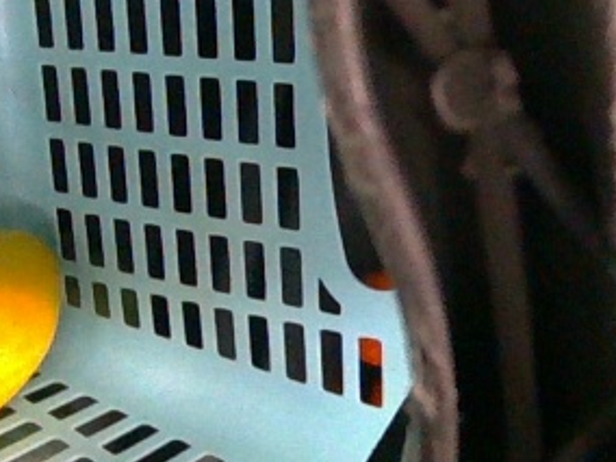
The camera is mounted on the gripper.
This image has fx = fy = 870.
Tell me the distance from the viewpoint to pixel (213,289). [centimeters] 30.1 cm
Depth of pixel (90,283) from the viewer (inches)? 13.3 in
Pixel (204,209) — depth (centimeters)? 29.5 cm
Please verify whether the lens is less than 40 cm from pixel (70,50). Yes
